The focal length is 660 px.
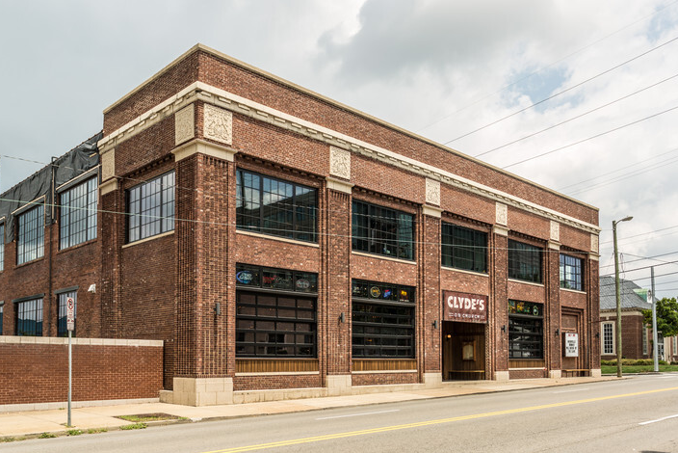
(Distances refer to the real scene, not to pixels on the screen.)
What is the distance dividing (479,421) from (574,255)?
99.4 feet

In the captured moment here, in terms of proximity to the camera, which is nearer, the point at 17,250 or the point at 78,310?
the point at 78,310

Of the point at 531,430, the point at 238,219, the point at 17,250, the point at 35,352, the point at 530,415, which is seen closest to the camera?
the point at 531,430

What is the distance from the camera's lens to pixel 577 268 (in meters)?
43.2

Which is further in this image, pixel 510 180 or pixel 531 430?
pixel 510 180

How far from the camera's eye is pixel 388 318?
1123 inches

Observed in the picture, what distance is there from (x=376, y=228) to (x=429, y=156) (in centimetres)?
524

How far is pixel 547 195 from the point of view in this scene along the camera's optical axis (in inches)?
1594

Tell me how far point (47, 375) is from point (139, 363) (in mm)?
2968

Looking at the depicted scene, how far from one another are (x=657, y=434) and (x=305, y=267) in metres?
14.2

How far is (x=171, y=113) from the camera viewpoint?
2292cm

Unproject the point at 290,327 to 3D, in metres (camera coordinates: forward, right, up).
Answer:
(24.18, -1.80, -3.71)

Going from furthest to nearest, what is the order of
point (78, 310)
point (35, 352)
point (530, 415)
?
point (78, 310) → point (35, 352) → point (530, 415)

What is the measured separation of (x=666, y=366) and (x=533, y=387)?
1400 inches

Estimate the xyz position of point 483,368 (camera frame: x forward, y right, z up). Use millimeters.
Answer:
(34262, 7480, -7346)

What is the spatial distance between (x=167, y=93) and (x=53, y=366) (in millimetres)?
10064

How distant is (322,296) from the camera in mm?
25199

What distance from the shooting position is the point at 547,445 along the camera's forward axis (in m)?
11.5

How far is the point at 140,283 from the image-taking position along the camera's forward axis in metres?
23.9

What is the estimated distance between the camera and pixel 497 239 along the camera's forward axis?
35.4 meters

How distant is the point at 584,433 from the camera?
13.1 meters

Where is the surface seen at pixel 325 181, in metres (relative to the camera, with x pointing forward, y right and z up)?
(26.06, -0.52, 1.76)

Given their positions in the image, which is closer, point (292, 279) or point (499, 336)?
point (292, 279)
